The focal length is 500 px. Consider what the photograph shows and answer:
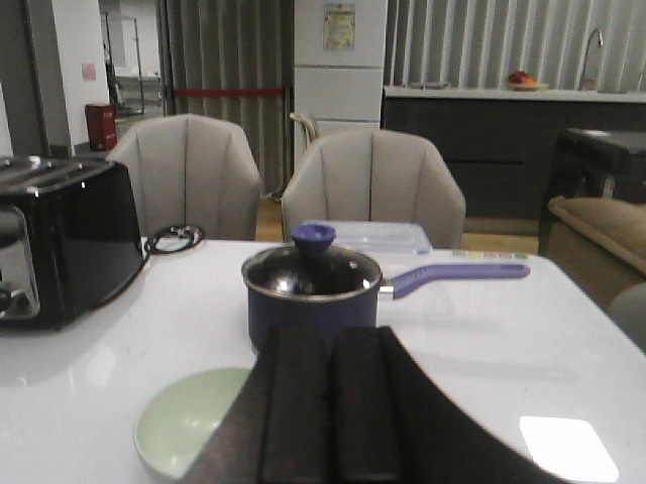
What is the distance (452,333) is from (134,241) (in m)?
0.505

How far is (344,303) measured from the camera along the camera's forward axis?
0.539 meters

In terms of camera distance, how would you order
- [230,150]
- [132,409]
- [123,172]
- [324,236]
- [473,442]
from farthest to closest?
1. [230,150]
2. [123,172]
3. [324,236]
4. [132,409]
5. [473,442]

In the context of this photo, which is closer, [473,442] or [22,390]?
[473,442]

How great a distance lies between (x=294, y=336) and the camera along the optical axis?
0.354 feet

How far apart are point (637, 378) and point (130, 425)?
0.543 meters

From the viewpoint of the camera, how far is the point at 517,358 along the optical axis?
0.597 m

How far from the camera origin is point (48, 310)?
618 mm

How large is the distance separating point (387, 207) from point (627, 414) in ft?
3.191

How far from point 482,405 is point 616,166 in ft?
5.074

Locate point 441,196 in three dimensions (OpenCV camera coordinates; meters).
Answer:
(0.329, -0.093, 1.343)

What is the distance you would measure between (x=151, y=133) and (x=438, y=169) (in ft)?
3.044

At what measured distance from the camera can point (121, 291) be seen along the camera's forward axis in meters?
0.745

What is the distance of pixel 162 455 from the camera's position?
0.441 meters

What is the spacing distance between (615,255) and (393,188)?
0.616 meters

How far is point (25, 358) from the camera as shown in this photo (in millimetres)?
580

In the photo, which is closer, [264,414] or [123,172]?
[264,414]

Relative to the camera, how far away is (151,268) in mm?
839

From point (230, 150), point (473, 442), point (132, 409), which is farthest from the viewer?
point (230, 150)

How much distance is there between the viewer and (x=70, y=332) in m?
0.640

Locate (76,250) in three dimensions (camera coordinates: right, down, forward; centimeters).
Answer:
(-31.4, 2.6, 64.6)

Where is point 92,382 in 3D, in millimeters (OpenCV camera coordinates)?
(-244, 164, 538)

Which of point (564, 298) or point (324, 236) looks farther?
point (564, 298)
